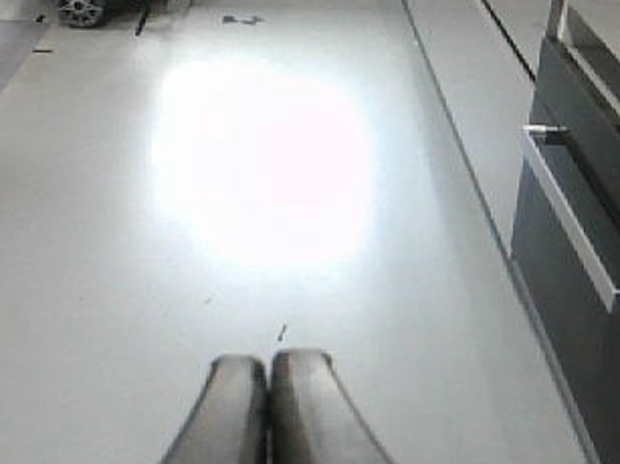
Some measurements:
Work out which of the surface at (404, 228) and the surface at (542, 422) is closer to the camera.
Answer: the surface at (542, 422)
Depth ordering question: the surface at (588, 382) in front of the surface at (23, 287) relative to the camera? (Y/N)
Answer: Y
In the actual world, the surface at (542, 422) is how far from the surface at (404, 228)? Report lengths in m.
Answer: about 0.56 metres
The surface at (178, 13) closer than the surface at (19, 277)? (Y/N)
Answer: N
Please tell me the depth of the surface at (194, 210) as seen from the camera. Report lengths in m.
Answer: about 2.01 metres
